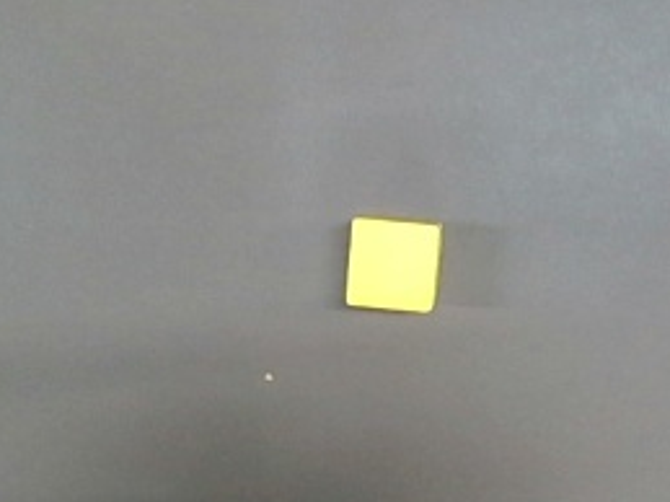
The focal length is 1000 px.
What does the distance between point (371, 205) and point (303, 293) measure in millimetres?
68

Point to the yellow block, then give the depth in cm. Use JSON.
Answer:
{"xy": [394, 262], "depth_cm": 54.7}

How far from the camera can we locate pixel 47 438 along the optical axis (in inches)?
25.77

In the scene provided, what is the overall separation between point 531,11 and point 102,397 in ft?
1.159

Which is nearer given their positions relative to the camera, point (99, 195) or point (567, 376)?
point (567, 376)

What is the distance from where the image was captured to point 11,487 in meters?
0.660

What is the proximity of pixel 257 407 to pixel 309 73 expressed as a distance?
0.206 metres

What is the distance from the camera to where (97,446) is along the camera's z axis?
64.9cm

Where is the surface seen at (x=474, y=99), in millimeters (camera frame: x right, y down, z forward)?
(84, -90, 598)

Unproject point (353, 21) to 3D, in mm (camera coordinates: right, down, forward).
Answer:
(13, -136, 607)

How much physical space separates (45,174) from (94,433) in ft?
0.532

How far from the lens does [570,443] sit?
0.599m

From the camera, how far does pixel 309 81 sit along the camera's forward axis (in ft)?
2.014

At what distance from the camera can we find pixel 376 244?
549 millimetres

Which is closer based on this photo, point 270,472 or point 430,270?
point 430,270

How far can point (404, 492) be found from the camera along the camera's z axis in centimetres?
61.9

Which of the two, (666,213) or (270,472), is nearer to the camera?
(666,213)

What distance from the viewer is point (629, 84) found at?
1.907 feet
